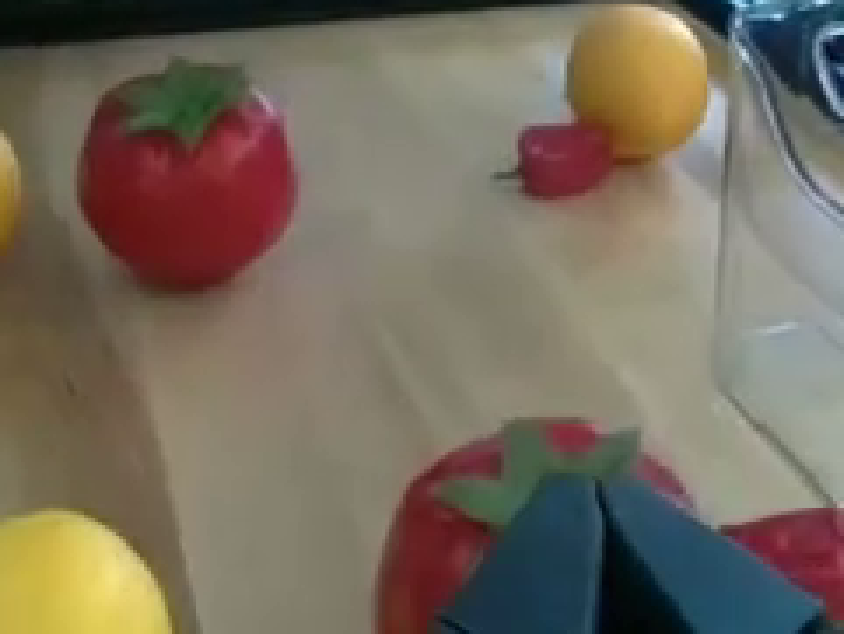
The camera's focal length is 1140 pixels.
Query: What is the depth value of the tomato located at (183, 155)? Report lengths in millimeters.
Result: 337
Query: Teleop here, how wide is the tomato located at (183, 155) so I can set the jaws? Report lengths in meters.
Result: 0.067
